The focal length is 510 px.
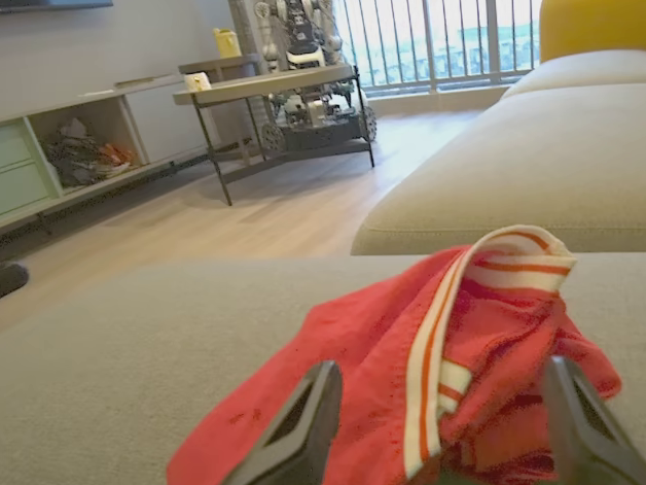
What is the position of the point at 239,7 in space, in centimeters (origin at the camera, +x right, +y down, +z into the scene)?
(-48.7, -143.9, 361.6)

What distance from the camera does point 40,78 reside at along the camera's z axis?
8.861 feet

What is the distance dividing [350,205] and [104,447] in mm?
1770

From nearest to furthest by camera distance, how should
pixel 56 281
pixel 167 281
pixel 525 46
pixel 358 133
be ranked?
pixel 167 281
pixel 56 281
pixel 358 133
pixel 525 46

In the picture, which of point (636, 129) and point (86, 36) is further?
point (86, 36)

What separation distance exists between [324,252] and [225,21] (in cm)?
263.5

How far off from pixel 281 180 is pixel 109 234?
78.8 centimetres

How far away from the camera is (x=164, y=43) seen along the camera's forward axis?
3.327m

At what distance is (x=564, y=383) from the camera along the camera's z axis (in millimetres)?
86

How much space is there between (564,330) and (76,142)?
280.6 centimetres

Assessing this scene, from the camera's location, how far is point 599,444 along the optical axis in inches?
2.78

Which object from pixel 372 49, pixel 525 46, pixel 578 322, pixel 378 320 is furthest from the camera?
pixel 372 49

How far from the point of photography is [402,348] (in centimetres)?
19.6

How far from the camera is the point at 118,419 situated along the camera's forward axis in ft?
1.091

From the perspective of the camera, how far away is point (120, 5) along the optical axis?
3.110 m

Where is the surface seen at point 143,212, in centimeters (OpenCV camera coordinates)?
(-78.7, -11.7, 255.9)

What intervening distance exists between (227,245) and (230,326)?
1.498m

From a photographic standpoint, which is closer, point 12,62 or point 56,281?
point 56,281

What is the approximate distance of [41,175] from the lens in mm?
2316

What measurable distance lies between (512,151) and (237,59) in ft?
8.532

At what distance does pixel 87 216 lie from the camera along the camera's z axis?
2.709m

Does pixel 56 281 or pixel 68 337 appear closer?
pixel 68 337

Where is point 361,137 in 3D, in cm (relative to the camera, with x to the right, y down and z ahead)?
(23.2, -59.0, 306.0)
